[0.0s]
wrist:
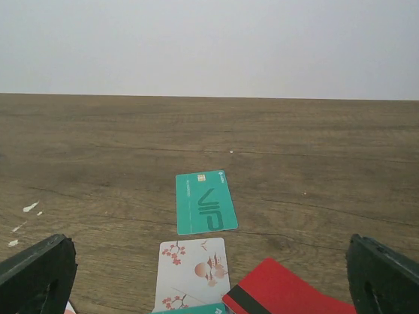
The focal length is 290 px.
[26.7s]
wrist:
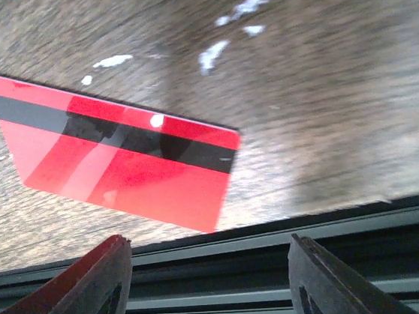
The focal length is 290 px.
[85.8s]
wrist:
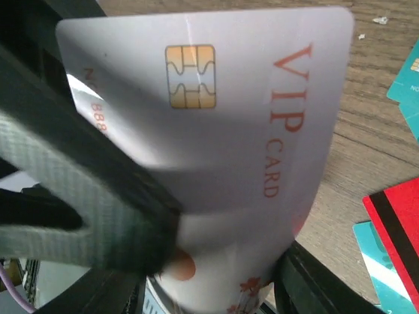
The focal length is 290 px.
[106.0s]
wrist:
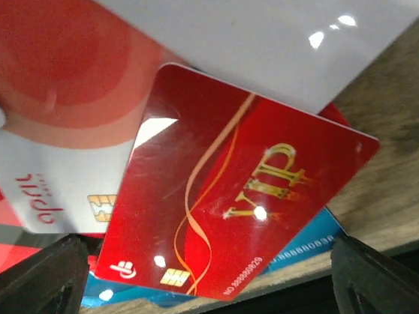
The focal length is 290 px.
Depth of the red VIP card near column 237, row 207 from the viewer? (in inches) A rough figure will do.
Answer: Somewhere near 3 inches.
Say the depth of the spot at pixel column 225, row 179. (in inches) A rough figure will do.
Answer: The spot at pixel column 225, row 179 sits about 3 inches away.
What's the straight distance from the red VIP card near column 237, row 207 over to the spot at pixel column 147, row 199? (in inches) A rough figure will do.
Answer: ~1 inch
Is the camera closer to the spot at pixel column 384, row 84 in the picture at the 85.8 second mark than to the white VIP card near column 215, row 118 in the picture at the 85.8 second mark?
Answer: nope
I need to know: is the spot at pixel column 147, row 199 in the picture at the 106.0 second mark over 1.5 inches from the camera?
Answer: yep
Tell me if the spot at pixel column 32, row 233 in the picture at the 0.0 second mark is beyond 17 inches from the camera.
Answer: nope
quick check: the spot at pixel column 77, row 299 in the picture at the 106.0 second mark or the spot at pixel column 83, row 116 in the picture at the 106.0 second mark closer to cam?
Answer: The spot at pixel column 83, row 116 in the picture at the 106.0 second mark, it seems.
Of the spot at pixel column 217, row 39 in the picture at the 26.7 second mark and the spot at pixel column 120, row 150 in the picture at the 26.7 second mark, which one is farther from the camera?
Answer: the spot at pixel column 120, row 150 in the picture at the 26.7 second mark
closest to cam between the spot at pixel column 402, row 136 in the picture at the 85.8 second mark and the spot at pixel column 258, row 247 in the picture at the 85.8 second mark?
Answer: I'd say the spot at pixel column 258, row 247 in the picture at the 85.8 second mark.
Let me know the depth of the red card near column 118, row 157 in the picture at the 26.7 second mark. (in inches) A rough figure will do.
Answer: Depth: 4 inches.
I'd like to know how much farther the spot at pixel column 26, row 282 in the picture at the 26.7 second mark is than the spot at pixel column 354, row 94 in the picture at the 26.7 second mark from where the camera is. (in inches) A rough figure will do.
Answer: 6 inches, approximately.
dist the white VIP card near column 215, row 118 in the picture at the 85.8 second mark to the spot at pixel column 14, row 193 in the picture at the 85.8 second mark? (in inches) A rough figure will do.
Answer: It comes to 2 inches.
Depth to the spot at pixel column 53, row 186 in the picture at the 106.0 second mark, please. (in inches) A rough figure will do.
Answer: The spot at pixel column 53, row 186 in the picture at the 106.0 second mark sits about 3 inches away.
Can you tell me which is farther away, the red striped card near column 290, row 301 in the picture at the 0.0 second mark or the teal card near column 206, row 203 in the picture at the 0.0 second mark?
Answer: That would be the teal card.
